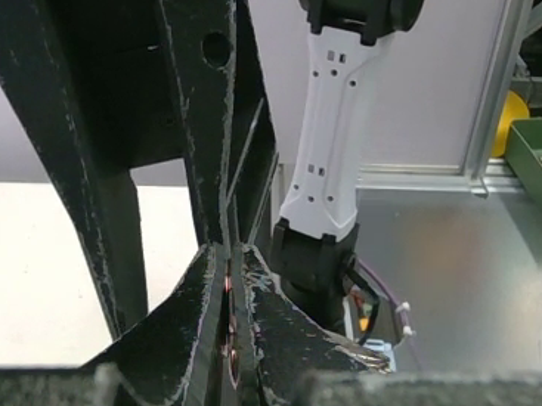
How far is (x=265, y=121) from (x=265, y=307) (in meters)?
0.12

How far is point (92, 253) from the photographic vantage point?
6.87 inches

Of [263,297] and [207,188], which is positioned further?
[207,188]

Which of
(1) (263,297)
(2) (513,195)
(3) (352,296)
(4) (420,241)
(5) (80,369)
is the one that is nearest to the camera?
(5) (80,369)

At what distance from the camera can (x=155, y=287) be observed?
0.76 metres

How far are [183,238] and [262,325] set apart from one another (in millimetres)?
741

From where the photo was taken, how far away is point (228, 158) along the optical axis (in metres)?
0.17

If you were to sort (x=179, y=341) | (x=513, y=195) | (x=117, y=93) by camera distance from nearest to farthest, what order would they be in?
(x=179, y=341) → (x=117, y=93) → (x=513, y=195)

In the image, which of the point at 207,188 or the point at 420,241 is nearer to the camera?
the point at 207,188

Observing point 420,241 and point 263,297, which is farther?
point 420,241

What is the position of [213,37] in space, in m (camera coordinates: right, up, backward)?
(-0.015, 0.043, -0.167)

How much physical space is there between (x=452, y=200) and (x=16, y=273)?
589 mm

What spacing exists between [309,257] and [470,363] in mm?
211

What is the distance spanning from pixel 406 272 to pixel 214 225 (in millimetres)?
653

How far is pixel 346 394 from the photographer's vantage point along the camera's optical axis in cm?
3.3

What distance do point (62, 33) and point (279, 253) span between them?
499 mm

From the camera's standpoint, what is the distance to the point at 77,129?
0.17 meters

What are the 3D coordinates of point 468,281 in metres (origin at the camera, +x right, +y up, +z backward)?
(0.237, -0.094, -0.786)

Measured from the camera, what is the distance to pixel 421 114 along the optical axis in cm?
90.0

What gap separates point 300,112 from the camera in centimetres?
90.7

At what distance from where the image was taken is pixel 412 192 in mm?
924

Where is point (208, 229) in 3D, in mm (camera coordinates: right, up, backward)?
(-17, -7, -173)

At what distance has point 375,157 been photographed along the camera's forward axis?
3.088 feet
